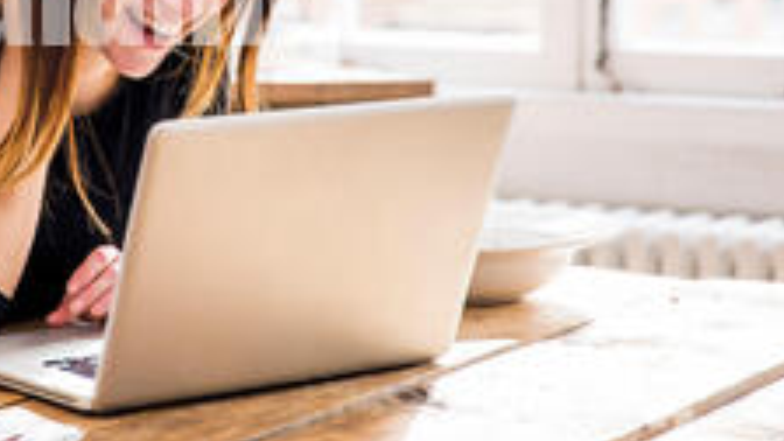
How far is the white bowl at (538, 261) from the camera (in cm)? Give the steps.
Edges: (482, 239), (597, 239)
Actual span ≈ 11.1 cm
Span in pixels = 597 - 482 = 115 px
Focal length ≈ 1840 px
Depth = focal length · actual span / span in pixels = 1840 · 11.1 / 115 = 177.6 cm
